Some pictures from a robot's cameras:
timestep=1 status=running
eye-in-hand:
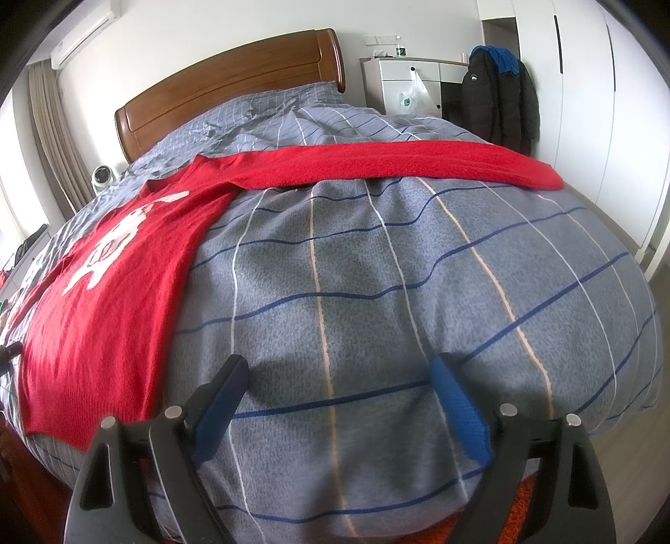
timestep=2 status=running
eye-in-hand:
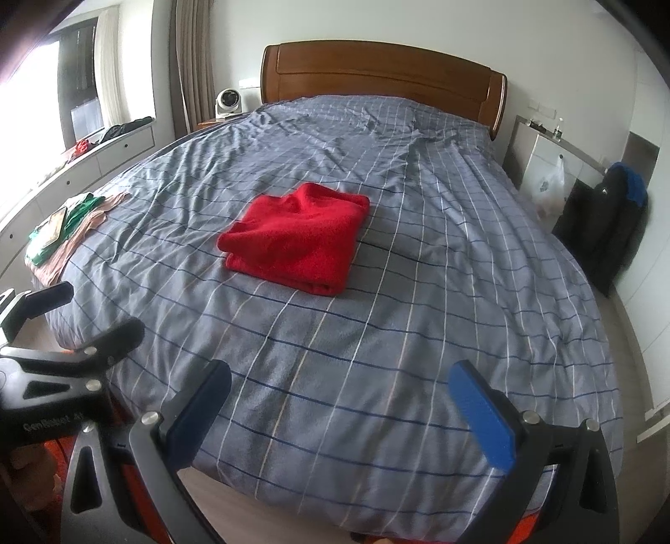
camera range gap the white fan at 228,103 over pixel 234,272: 131.3 centimetres
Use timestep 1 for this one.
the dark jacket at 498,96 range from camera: 105.5 centimetres
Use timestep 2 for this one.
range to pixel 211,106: 179.2 centimetres
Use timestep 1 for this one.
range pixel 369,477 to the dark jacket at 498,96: 190.0 centimetres
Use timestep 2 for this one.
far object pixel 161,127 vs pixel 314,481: pixel 161,127
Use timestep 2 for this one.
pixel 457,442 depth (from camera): 20.8 centimetres
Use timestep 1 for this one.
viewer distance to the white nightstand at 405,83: 116.4 centimetres
